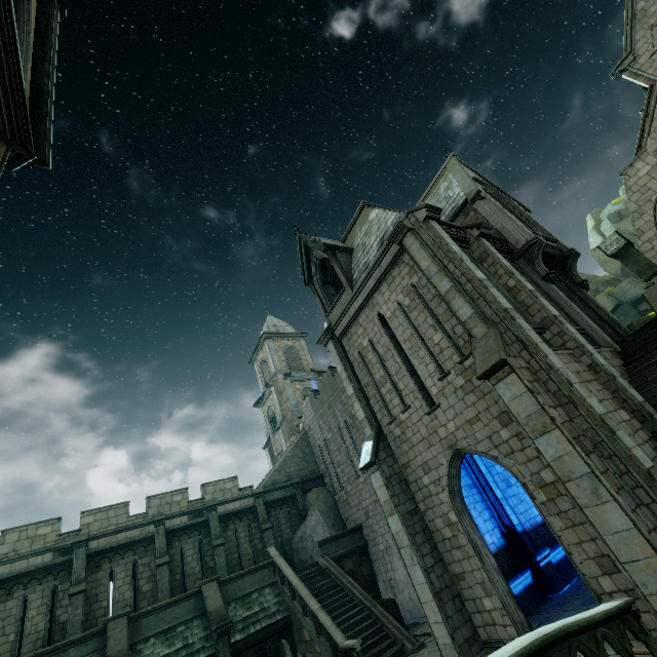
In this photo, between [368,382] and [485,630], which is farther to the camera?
[368,382]

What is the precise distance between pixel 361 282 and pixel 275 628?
50.7 feet

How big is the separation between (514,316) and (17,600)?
2323cm

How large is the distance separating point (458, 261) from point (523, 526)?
11.0 metres

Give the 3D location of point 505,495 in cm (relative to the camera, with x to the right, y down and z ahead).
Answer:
(780, 735, 1447)

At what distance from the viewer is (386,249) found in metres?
13.5

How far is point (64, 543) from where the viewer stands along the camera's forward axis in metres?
16.0

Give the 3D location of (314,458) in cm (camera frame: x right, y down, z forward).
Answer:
(-106, 989, 2502)

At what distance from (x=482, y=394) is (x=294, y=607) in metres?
12.8

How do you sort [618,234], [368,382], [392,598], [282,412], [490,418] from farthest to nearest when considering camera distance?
[282,412], [618,234], [392,598], [368,382], [490,418]

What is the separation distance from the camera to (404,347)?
12.9 meters

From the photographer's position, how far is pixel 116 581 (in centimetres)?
1616

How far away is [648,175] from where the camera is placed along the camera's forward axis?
18.4m

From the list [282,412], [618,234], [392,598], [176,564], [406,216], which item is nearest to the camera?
[406,216]

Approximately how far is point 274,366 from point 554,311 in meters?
27.4

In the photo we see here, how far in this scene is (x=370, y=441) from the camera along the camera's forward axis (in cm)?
1344

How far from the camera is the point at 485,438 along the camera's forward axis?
10109 mm

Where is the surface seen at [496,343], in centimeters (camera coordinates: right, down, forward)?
(452, 40, 885)

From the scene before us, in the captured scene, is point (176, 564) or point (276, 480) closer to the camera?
point (176, 564)

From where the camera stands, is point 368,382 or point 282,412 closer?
point 368,382

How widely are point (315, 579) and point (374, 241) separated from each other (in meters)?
16.7

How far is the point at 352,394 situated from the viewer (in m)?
14.9

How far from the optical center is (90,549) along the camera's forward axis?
16.3m
